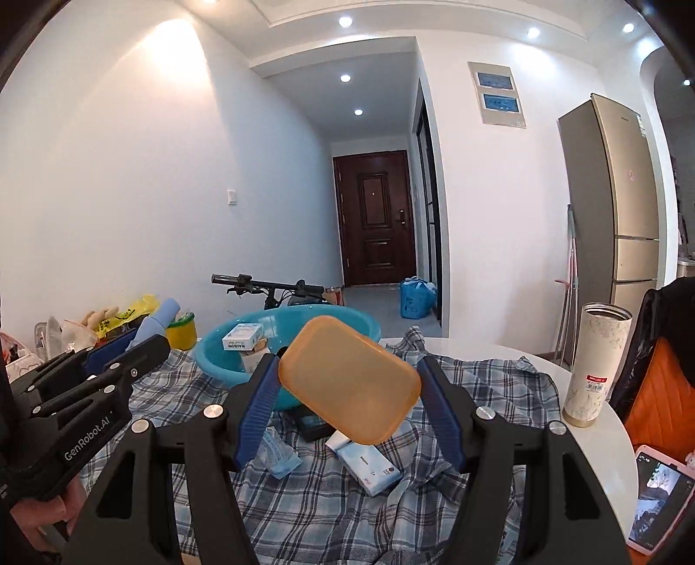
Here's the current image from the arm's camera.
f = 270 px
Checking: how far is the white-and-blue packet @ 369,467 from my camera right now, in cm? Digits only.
24.5

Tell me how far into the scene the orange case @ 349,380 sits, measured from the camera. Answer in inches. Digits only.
4.0

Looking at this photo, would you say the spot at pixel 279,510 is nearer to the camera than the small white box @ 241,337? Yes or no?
yes

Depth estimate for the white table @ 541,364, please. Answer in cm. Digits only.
41.5

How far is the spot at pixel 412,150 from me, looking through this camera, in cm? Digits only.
339.2

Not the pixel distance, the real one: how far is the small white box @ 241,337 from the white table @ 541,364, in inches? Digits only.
22.9

